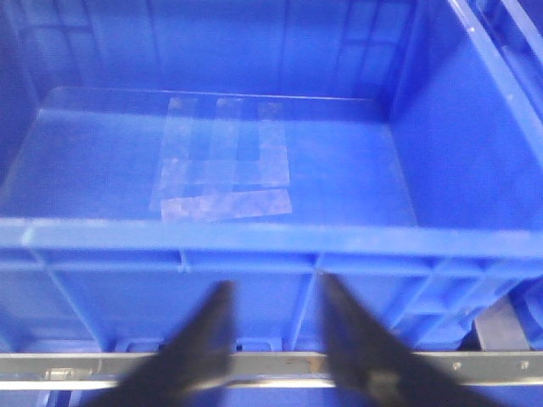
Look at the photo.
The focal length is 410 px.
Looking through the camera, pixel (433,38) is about 37 centimetres away.
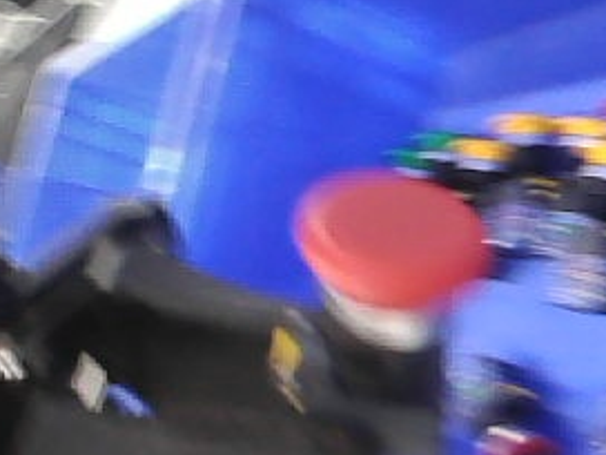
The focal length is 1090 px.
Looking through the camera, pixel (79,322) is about 26 centimetres away.
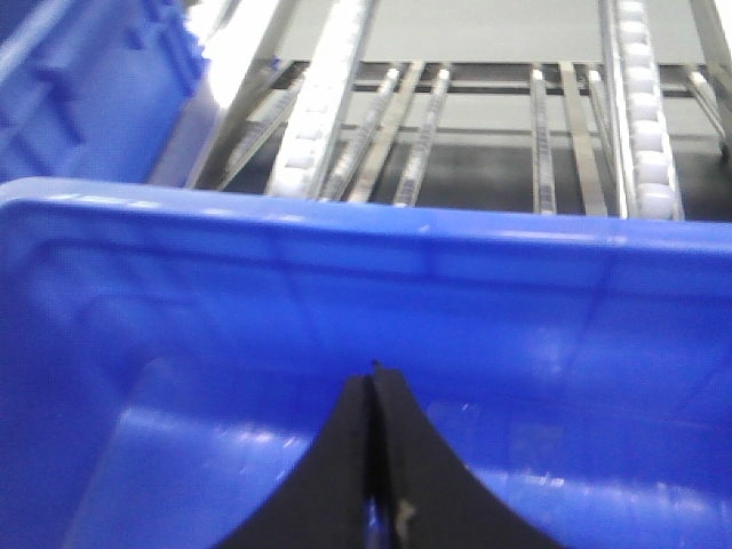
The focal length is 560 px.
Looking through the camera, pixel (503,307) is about 25 centimetres away.
